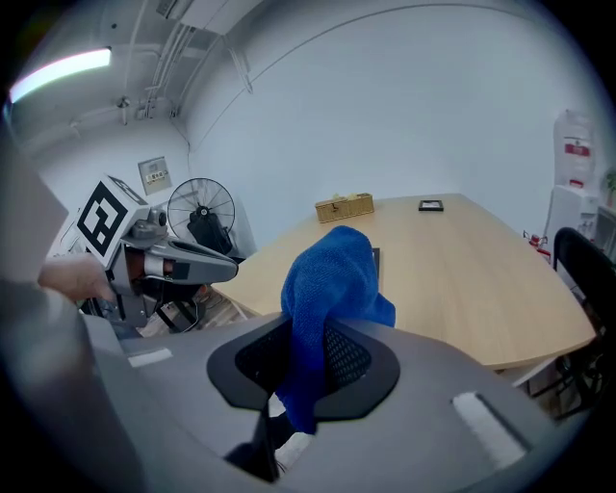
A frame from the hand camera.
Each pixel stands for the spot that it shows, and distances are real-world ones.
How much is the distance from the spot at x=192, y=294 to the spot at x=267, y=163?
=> 58.5 in
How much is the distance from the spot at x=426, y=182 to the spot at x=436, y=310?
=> 36.8 in
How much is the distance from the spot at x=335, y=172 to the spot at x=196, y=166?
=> 100.4 in
